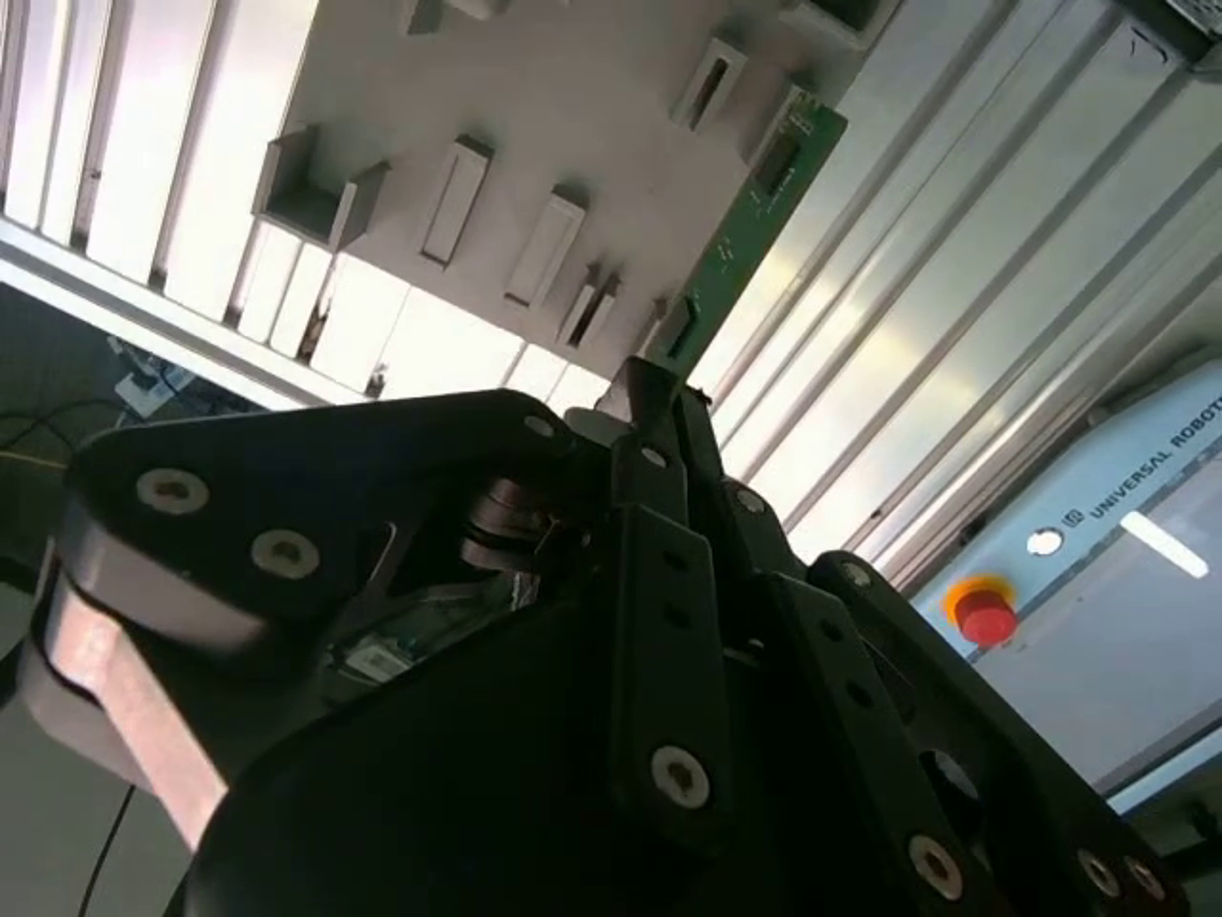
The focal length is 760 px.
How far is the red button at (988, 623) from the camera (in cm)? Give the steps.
Physical size: about 3.0 cm
Edges: (970, 595), (1001, 643)
Apparent size = sqrt((1001 - 970)^2 + (643 - 595)^2) = 57 px
Distance = focal length * physical size / apparent size = 760 * 3.0 / 57 = 40.0 cm
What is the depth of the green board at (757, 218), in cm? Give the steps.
Physical size: about 6.3 cm
Edges: (672, 368), (822, 106)
Apparent size = sqrt((822 - 672)^2 + (368 - 106)^2) = 302 px
Distance = focal length * physical size / apparent size = 760 * 6.3 / 302 = 15.9 cm
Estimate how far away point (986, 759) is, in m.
0.098
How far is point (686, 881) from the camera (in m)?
0.061
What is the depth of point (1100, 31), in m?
0.301
